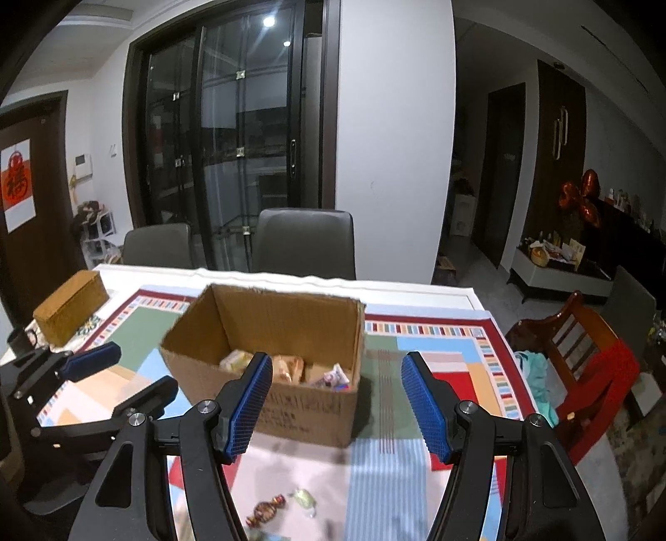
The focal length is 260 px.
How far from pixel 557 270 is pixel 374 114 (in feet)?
6.370

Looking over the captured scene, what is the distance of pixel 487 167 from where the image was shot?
2.531m

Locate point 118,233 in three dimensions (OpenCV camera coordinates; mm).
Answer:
(-1773, -432, 1495)

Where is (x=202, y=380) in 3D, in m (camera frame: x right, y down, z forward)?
(-0.149, 0.105, 0.244)

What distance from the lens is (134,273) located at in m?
0.701

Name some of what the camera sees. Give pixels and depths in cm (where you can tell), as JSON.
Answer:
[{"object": "pale green candy", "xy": [304, 497], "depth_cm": 22.7}, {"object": "red wooden chair", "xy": [583, 354]}, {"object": "brown candy", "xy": [267, 510]}]

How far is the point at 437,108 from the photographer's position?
3.159ft

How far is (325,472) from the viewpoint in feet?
0.856

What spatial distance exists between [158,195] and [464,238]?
3.515m

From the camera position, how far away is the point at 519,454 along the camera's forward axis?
0.188 feet

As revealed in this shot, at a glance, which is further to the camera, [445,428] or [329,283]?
[329,283]

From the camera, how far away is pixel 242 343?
0.408 meters

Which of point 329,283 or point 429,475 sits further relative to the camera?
point 329,283

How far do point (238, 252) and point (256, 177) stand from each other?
543mm

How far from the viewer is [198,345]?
325 mm

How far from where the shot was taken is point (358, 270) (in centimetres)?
148.0

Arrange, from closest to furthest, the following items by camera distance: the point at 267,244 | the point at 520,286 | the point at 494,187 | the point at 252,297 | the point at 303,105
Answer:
the point at 252,297, the point at 267,244, the point at 303,105, the point at 520,286, the point at 494,187

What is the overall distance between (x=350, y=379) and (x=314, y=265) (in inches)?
22.74
